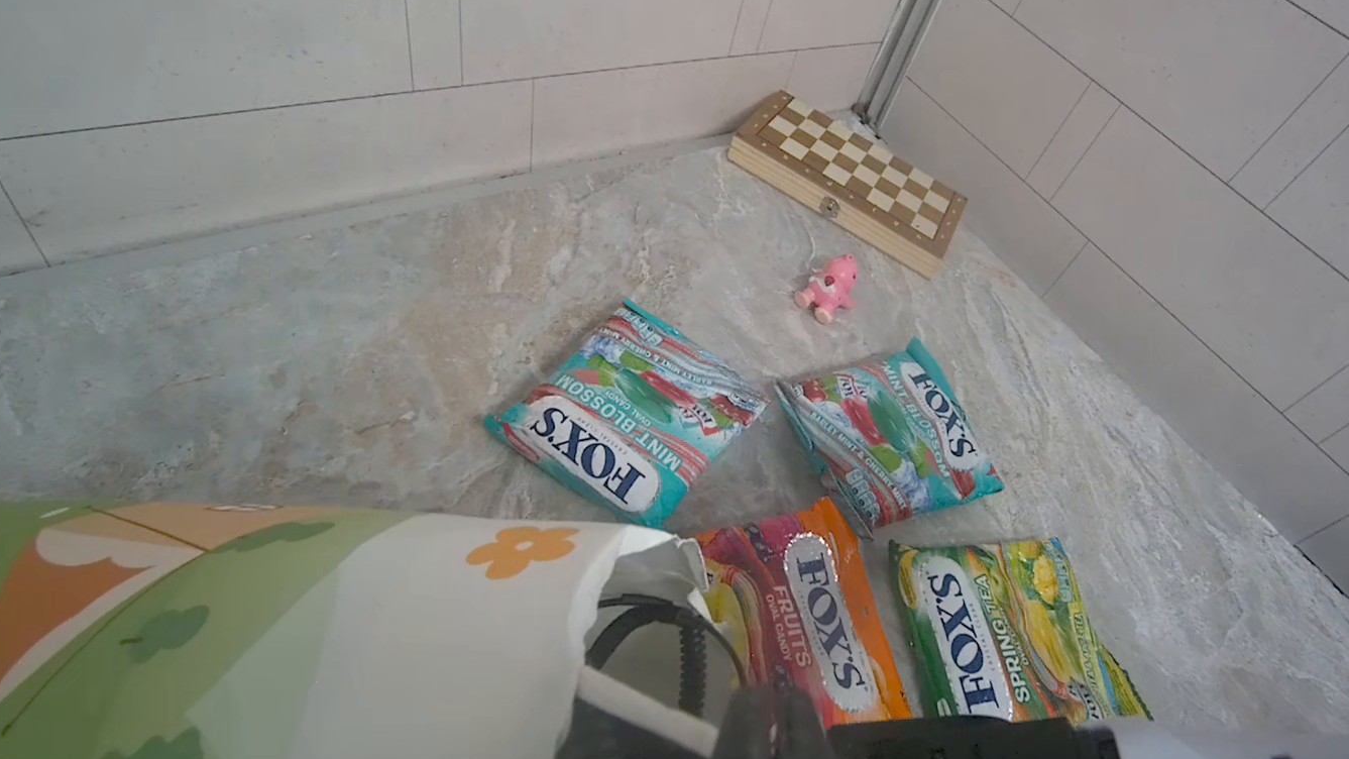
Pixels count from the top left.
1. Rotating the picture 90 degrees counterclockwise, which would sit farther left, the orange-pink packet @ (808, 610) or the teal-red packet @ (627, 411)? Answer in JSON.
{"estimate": "the teal-red packet"}
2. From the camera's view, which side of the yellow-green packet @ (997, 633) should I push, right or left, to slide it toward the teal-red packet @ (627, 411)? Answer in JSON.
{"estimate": "right"}
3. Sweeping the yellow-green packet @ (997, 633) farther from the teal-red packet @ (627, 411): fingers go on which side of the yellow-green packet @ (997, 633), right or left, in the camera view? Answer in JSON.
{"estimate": "left"}
